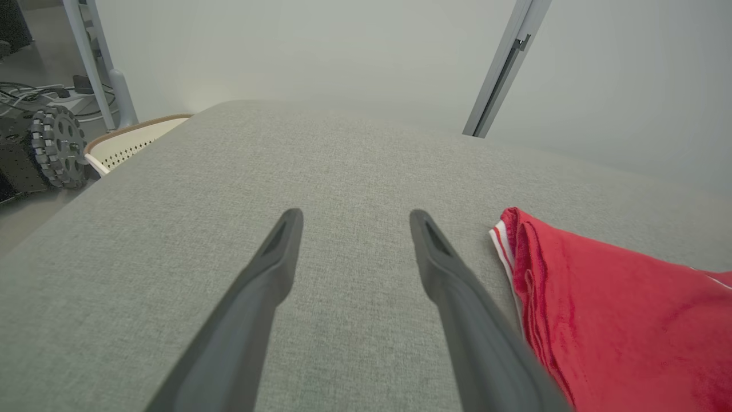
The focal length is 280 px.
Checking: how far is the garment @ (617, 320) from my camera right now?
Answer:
approx. 6.8 in
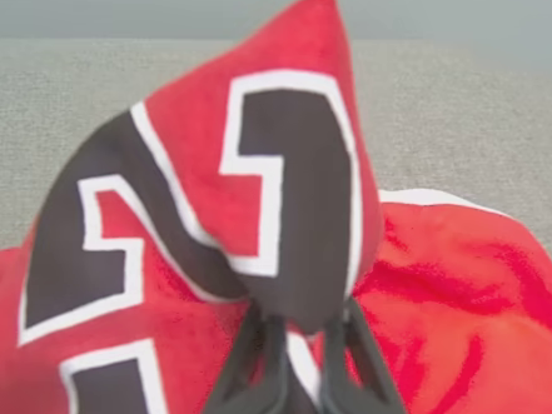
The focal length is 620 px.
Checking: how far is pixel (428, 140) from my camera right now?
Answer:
approx. 14.1 in
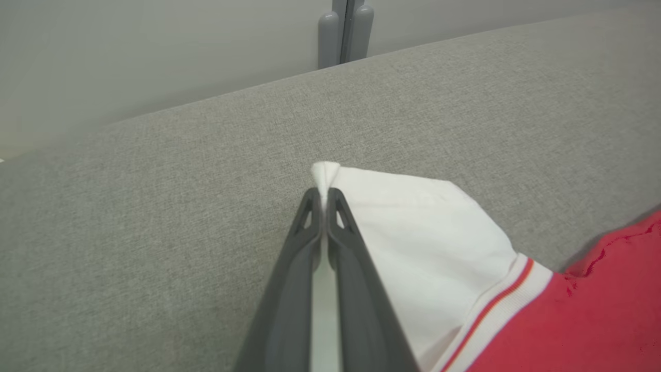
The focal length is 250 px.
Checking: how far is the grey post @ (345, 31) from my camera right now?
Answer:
approx. 19.4 in
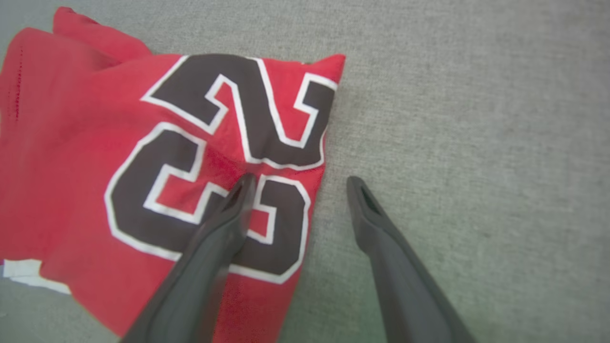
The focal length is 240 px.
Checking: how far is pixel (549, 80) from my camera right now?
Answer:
approx. 3.9 in
